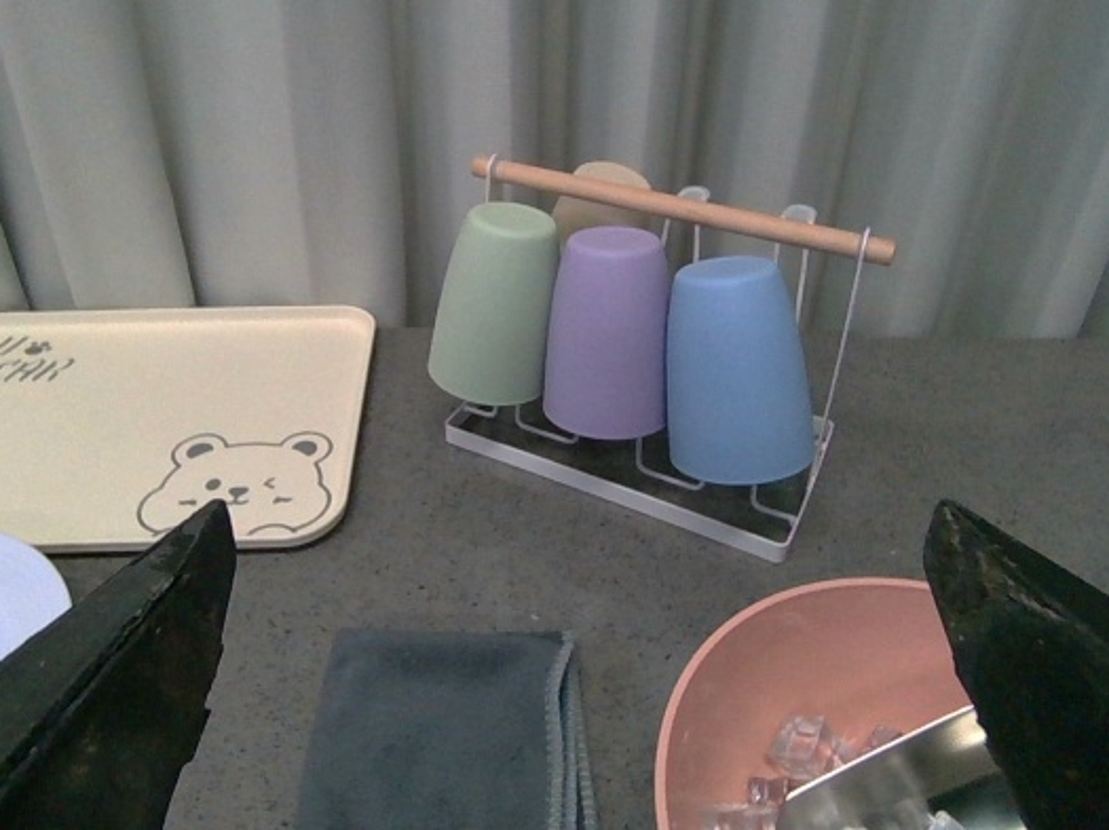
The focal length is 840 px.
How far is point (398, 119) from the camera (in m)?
0.660
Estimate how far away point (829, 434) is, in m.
0.561
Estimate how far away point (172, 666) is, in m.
0.083
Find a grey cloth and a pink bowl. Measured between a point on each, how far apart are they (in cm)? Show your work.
Grey cloth: at (444, 729), depth ≈ 37.8 cm
Pink bowl: at (854, 651), depth ≈ 34.0 cm
Gap in the image plane ≈ 17.6 cm
Depth gap = 37.8 − 34.0 = 3.8 cm
Straight-line distance = √(gap in the image plane² + depth gap²) = √(17.6² + 3.8²) = 18.0 cm
